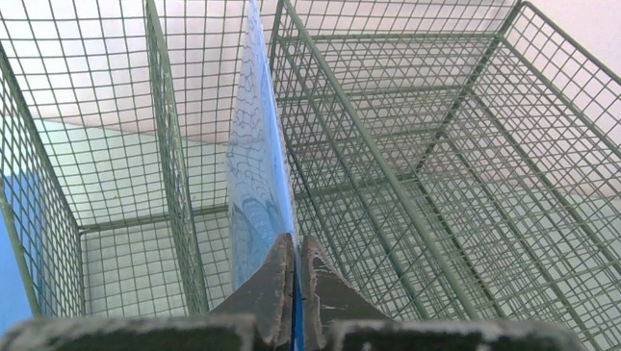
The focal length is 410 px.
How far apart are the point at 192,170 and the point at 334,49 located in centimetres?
22.4

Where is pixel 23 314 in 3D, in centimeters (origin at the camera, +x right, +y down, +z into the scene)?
(-24.3, 11.8, 33.9)

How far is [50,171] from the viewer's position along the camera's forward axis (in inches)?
13.05

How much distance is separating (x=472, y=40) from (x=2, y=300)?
48.5 centimetres

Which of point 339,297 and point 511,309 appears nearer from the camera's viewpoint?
point 339,297

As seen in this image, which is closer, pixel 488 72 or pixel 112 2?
pixel 112 2

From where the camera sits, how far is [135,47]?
0.417 m

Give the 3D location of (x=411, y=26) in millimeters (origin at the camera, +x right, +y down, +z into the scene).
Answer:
(91, -135, 381)

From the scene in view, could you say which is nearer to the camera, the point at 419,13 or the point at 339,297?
the point at 339,297

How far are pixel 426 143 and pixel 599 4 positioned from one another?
20.8 cm

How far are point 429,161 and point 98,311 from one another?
40.1cm

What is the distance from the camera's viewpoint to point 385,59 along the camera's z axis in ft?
1.284

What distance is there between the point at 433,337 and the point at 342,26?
37.4 cm

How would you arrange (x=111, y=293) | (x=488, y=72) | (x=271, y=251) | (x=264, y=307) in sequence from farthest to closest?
(x=488, y=72), (x=111, y=293), (x=271, y=251), (x=264, y=307)

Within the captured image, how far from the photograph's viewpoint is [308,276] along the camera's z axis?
102mm

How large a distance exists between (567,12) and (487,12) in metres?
0.086

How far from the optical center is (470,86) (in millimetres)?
434

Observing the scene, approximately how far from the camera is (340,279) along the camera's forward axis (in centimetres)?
10.0

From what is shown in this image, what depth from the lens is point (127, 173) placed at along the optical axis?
0.460m

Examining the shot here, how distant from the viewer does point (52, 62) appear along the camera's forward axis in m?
0.435

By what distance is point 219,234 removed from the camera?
0.433 m

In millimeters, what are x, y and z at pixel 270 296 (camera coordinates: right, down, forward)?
(-9, 26, 89)

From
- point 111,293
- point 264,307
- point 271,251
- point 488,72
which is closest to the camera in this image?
point 264,307
